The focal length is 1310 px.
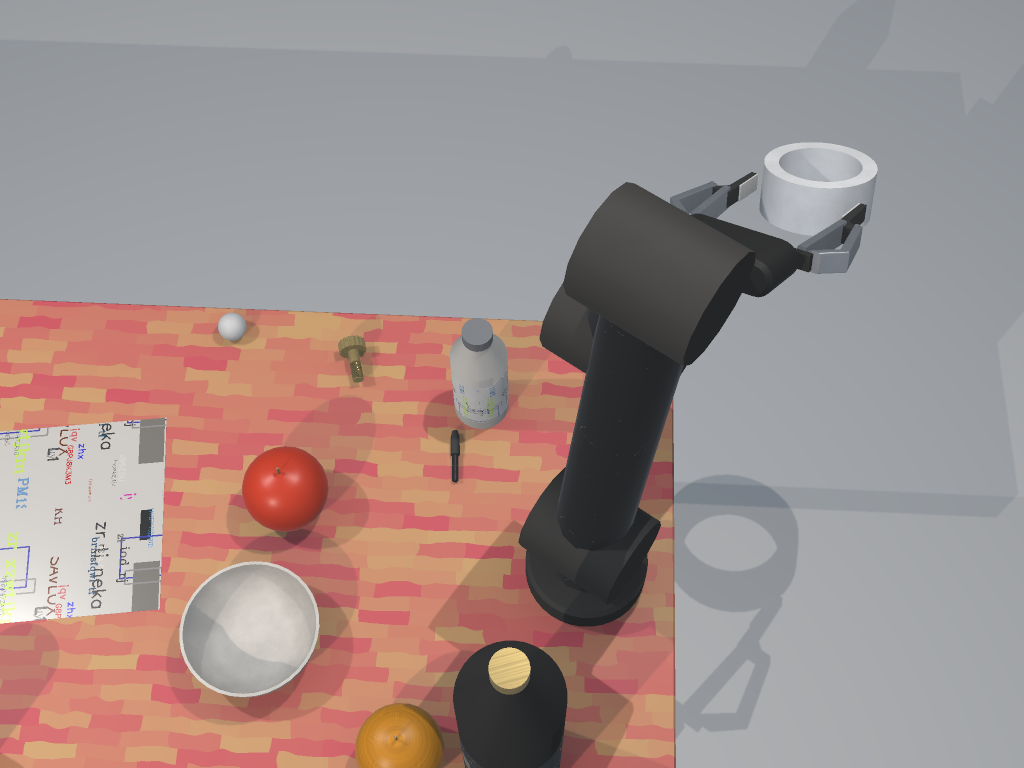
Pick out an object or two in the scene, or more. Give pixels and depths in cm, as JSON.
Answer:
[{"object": "ball", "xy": [232, 326], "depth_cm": 140.0}, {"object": "bolt", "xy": [353, 353], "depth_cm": 139.2}]

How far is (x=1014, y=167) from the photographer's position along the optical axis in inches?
89.44

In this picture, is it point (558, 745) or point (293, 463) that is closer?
point (558, 745)

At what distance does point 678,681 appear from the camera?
1857 millimetres

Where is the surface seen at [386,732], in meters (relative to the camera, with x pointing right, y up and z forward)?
(-0.110, -0.306, 1.153)

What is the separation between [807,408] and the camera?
2.057 m

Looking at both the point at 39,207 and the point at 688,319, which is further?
the point at 39,207

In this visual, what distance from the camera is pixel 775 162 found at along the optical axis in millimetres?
1220

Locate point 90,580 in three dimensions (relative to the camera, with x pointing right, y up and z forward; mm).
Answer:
(-416, -194, 1297)

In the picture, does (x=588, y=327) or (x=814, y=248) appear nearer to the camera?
(x=588, y=327)

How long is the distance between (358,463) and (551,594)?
0.251 m

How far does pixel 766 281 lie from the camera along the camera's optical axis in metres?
1.075

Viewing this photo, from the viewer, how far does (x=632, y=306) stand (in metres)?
0.870

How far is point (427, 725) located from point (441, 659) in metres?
0.100

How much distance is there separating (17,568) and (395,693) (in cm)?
40.1

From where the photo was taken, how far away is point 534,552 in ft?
3.949

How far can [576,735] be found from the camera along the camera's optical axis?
122.3 cm

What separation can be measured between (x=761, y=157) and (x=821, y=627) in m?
0.843
